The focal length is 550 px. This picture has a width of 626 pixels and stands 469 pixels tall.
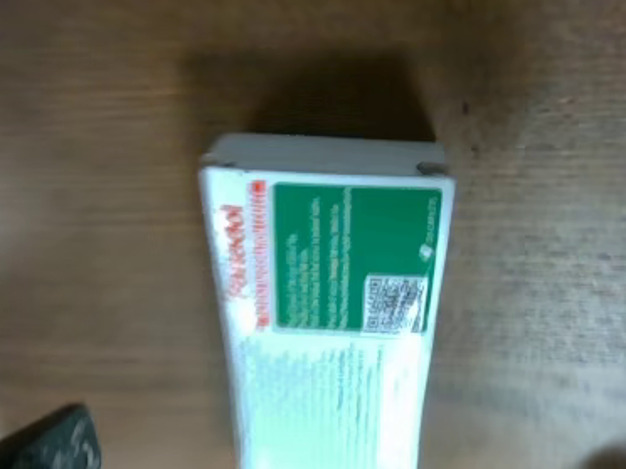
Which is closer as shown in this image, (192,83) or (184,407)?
(192,83)

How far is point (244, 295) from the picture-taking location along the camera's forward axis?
121mm

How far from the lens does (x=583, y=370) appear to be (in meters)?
0.153

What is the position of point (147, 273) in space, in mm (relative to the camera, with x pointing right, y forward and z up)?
(-46, 159, -11)

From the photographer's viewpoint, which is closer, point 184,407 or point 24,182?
point 24,182

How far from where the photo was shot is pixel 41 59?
0.444 feet

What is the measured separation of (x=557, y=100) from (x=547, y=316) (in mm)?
60

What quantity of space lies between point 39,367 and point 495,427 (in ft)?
0.480

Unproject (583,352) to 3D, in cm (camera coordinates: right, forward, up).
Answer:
(7.7, 15.0, -3.4)

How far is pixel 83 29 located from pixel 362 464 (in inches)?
4.97

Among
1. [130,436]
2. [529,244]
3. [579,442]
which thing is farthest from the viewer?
[130,436]

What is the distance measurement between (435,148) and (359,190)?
0.093ft

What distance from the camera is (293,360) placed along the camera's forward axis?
128 millimetres

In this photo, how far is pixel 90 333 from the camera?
0.172 meters

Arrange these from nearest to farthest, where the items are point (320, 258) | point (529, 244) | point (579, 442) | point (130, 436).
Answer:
point (320, 258), point (529, 244), point (579, 442), point (130, 436)

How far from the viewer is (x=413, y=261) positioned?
0.112 meters

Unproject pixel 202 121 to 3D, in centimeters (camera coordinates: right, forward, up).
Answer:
(-2.7, 13.6, 2.8)

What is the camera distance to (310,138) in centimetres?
13.0

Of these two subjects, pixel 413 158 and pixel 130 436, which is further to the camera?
pixel 130 436

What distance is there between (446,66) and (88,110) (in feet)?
0.288

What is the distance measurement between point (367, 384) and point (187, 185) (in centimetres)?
6.8

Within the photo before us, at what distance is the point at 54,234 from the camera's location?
0.157 meters

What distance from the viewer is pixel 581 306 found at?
0.470 feet
